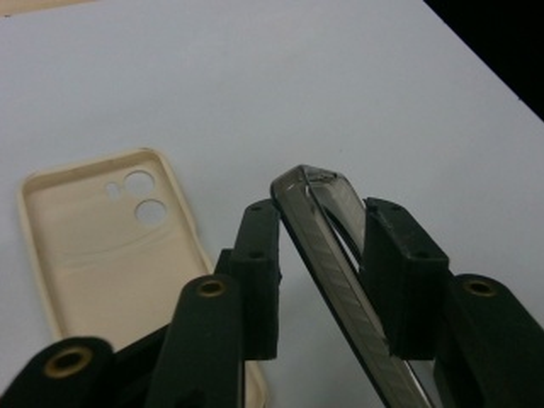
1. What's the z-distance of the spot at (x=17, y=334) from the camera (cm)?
approx. 18.2 centimetres
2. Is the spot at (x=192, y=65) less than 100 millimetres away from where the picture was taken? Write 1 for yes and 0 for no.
0
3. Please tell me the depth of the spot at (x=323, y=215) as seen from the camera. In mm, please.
approx. 98 millimetres
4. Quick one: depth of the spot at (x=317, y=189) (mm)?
approx. 106 millimetres
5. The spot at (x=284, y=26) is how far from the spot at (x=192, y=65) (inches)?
approx. 4.1 inches
